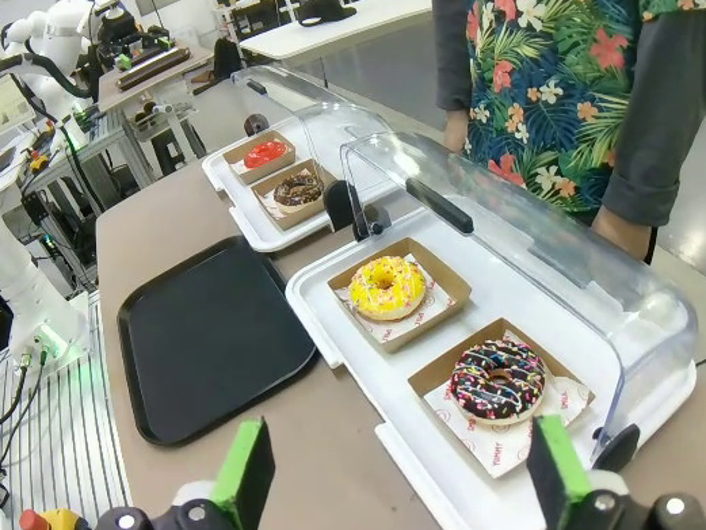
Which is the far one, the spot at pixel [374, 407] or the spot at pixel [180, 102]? spot at pixel [180, 102]
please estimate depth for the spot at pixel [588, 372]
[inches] 17.2
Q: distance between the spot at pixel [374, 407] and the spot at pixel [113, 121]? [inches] 68.2
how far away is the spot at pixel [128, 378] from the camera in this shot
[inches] 24.5
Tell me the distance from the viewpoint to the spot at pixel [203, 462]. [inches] 19.4
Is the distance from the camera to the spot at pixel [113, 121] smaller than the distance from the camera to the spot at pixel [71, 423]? No
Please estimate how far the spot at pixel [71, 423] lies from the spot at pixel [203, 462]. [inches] 13.4
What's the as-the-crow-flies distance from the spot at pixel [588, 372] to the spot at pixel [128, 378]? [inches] 22.6
